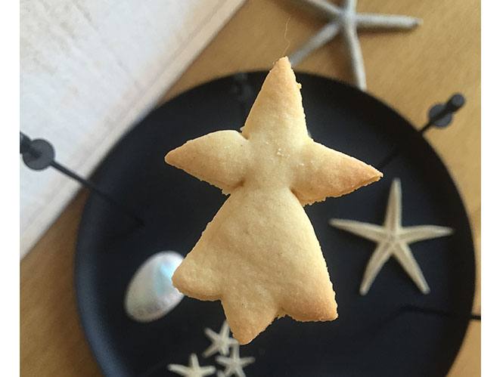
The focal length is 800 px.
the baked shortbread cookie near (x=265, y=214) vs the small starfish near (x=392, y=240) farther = small starfish
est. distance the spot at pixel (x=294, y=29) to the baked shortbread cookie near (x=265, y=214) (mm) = 163
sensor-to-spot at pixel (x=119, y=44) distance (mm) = 324
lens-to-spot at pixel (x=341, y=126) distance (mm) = 352
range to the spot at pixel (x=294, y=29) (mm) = 361
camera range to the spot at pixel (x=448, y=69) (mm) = 368
